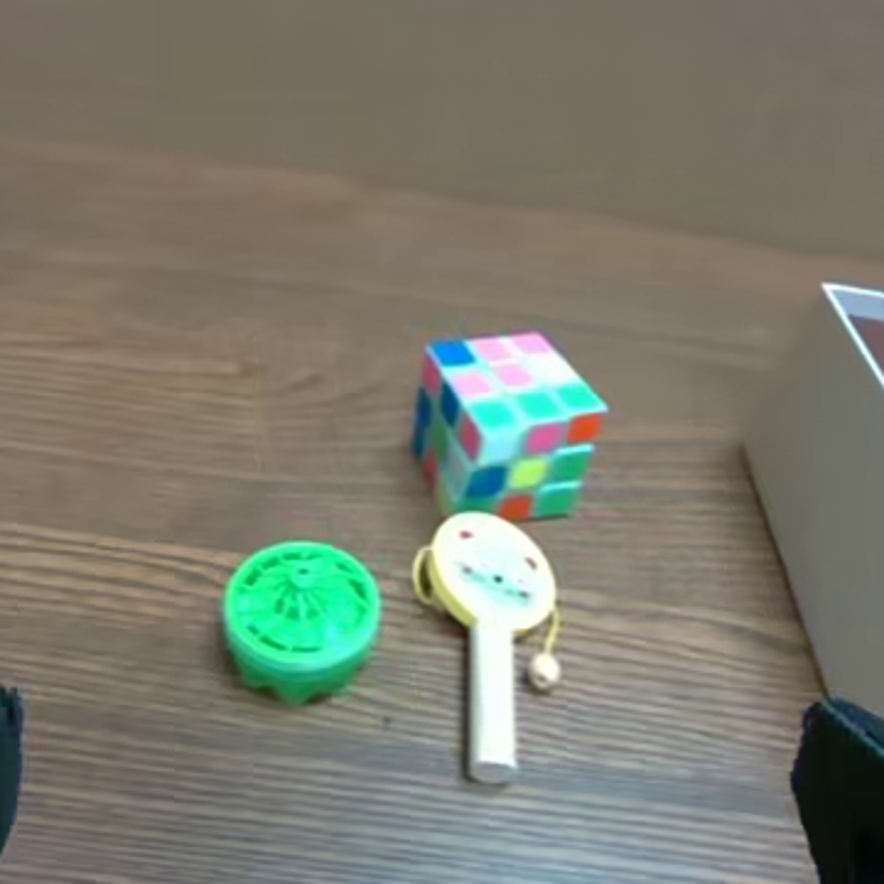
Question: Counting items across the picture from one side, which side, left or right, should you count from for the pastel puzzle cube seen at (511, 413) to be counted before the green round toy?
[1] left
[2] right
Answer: 2

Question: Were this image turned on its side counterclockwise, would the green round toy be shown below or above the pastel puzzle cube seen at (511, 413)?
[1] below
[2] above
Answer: 1

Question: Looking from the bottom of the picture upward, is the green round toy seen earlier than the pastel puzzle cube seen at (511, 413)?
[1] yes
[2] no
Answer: 1

